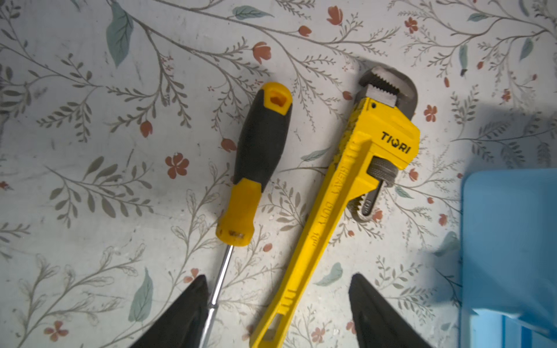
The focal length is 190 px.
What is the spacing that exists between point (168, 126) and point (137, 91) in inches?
1.16

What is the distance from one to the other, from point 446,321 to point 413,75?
0.234 meters

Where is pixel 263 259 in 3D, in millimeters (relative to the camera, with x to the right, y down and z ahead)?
(-13, 65, 158)

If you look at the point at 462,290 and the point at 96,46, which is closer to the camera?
the point at 96,46

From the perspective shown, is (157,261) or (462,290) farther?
(462,290)

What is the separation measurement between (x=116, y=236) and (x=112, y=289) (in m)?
0.034

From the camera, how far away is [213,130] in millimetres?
149

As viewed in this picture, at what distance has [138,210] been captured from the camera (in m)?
0.138

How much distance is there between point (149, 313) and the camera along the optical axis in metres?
0.140

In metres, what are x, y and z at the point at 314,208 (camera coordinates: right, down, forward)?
(0.029, 0.026, 0.158)

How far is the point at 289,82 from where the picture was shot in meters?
0.162

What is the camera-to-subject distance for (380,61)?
18.2 cm

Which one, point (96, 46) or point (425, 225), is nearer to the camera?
point (96, 46)

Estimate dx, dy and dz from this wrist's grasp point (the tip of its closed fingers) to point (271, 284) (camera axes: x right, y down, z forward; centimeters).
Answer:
(-0.5, 3.3, 6.6)

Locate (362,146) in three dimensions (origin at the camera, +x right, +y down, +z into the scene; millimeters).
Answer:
(68, -21, 159)

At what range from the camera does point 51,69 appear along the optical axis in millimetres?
126

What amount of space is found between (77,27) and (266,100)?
0.437 ft

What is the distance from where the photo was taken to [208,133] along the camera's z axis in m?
0.148

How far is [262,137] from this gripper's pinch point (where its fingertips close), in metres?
0.082

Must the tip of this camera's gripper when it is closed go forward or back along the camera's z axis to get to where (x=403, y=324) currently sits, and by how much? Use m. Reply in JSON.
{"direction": "back", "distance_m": 0.029}

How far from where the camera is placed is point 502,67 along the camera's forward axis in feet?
0.706

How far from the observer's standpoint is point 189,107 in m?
0.145

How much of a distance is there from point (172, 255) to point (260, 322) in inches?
3.28

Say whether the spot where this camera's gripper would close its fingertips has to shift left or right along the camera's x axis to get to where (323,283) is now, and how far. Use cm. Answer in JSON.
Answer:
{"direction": "right", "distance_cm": 3.9}

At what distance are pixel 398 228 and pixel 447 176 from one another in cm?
7.5
